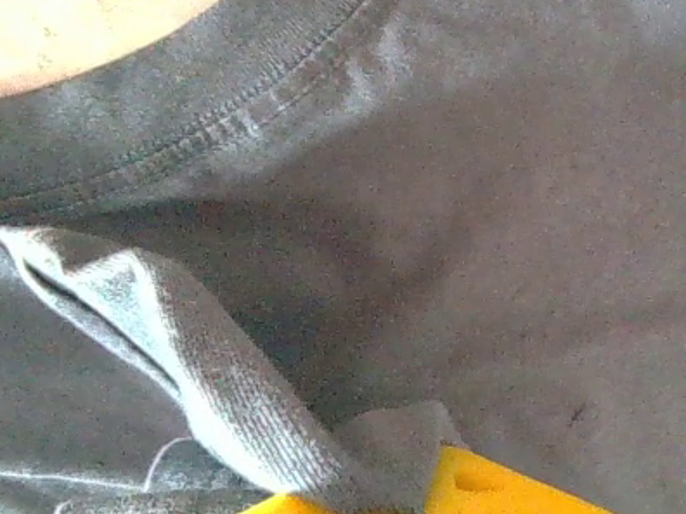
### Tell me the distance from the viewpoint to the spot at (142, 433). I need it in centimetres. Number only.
19.9

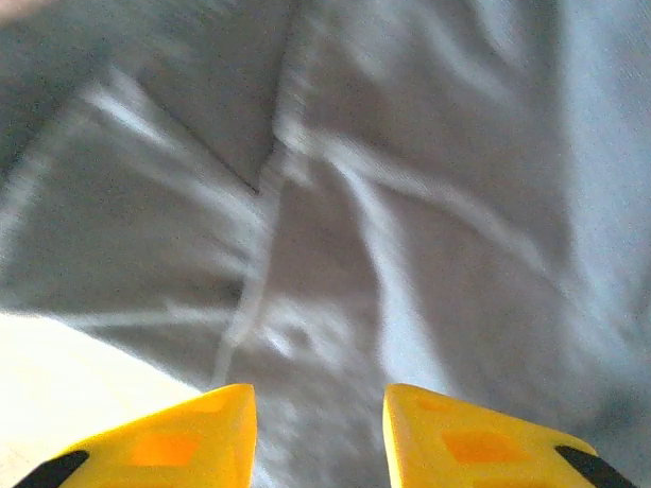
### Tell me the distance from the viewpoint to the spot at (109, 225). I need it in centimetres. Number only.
14.4

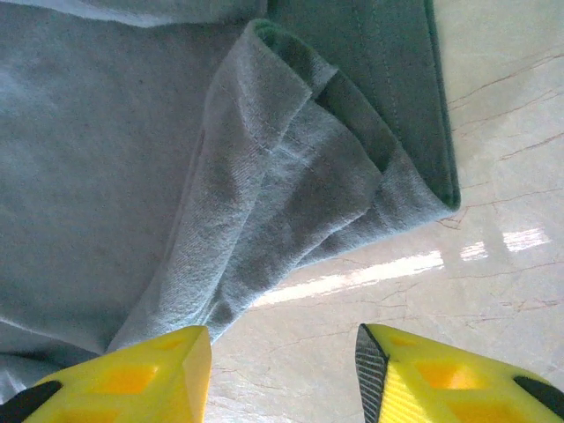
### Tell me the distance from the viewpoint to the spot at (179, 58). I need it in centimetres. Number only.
14.5

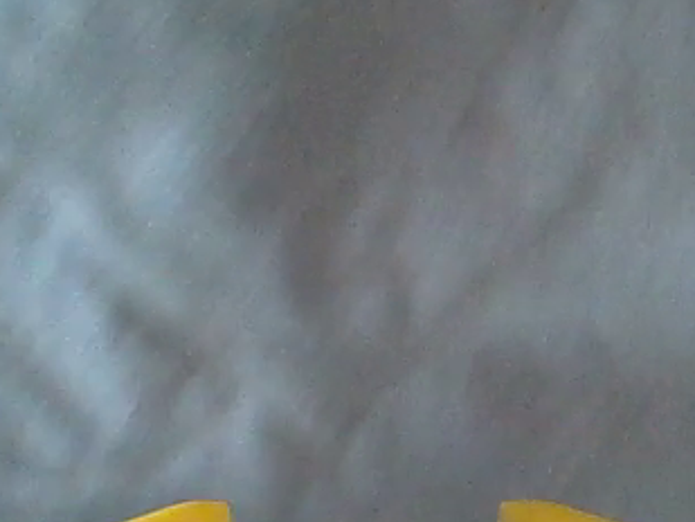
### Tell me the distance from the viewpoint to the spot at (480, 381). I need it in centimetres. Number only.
20.6

